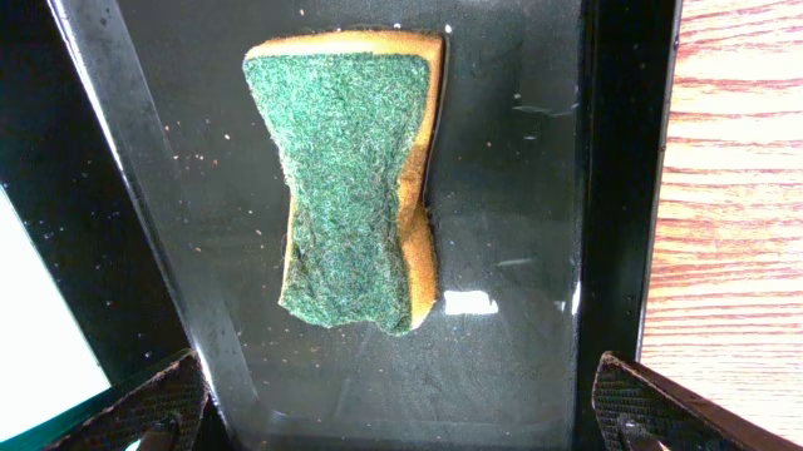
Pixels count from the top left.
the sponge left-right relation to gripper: left
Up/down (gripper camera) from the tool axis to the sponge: up
